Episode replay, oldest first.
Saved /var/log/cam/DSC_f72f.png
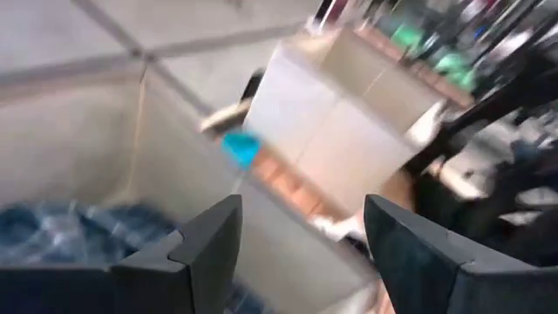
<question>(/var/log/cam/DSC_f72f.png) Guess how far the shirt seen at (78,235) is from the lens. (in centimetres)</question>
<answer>24.0</answer>
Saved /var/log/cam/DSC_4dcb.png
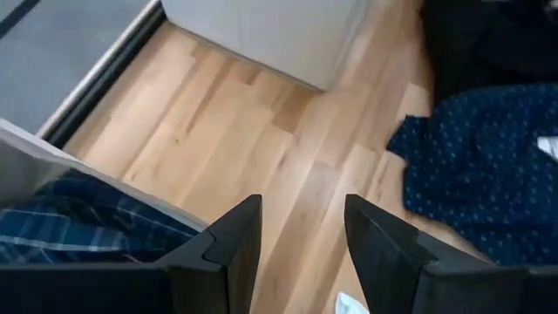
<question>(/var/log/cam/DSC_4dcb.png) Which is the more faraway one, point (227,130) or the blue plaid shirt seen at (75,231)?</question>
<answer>point (227,130)</answer>
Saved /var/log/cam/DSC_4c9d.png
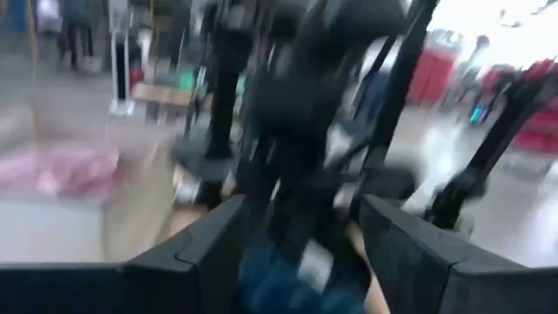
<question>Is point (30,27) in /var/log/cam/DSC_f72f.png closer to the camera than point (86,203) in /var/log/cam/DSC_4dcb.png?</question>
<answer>Nope</answer>
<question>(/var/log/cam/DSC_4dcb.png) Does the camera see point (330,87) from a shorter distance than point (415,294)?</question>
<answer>Nope</answer>
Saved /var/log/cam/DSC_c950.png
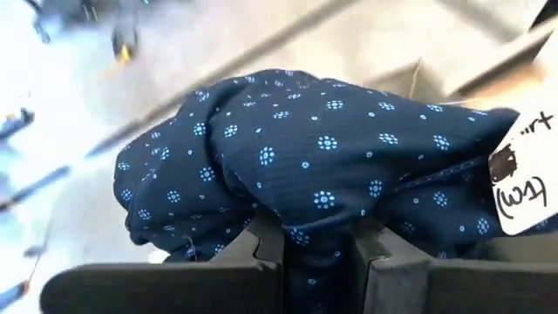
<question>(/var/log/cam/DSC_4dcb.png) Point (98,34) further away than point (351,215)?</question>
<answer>Yep</answer>
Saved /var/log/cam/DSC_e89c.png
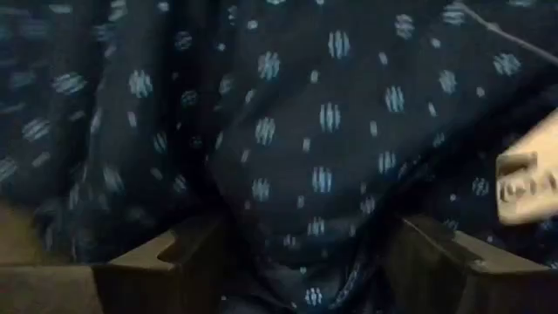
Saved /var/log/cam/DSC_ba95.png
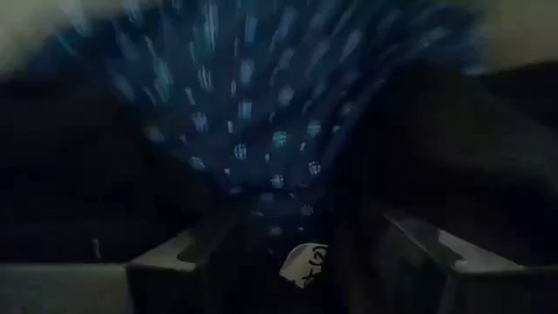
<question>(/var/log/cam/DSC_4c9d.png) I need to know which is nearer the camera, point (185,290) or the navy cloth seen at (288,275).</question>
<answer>point (185,290)</answer>
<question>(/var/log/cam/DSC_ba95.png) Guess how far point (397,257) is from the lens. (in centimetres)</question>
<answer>8.0</answer>
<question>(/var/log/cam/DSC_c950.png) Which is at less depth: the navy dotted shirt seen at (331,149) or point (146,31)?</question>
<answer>navy dotted shirt seen at (331,149)</answer>
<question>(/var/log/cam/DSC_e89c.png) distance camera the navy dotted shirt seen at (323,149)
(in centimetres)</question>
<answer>7.6</answer>
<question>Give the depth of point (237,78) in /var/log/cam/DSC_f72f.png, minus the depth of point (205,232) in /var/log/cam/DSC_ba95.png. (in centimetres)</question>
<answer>230.7</answer>
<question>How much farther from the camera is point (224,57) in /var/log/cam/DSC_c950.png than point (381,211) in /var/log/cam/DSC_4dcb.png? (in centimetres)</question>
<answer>192.5</answer>
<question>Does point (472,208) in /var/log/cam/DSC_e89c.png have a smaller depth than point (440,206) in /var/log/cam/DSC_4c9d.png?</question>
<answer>Yep</answer>
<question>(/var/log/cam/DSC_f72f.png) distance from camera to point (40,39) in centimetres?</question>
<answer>172.5</answer>
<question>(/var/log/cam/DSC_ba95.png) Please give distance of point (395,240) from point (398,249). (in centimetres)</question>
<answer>0.3</answer>
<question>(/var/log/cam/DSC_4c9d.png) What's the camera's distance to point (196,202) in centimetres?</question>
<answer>66.9</answer>
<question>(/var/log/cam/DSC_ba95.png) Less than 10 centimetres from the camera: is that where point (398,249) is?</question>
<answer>Yep</answer>
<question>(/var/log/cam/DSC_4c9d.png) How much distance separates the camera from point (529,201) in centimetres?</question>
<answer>318.5</answer>
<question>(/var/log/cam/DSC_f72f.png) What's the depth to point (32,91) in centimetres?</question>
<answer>21.0</answer>
